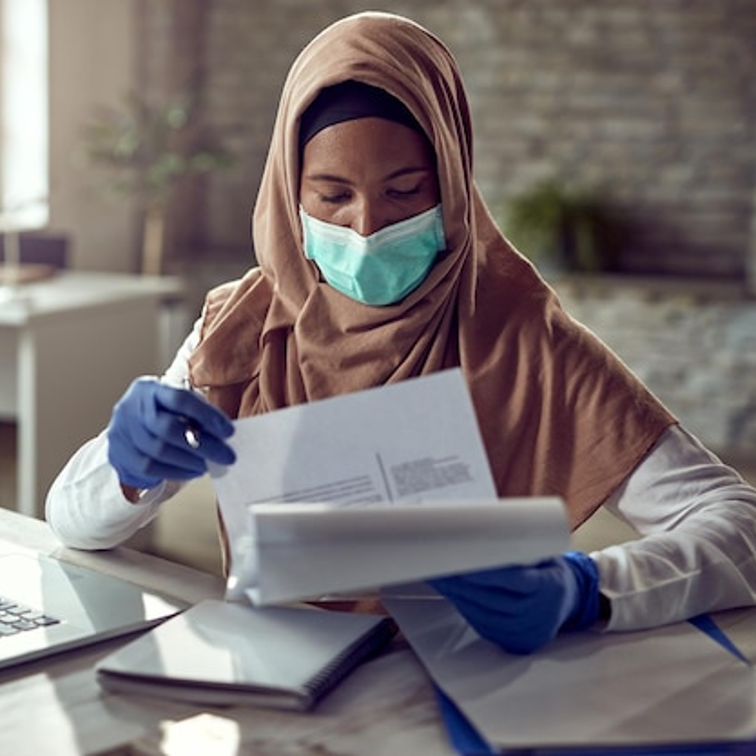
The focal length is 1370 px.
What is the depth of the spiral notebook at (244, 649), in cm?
109.3
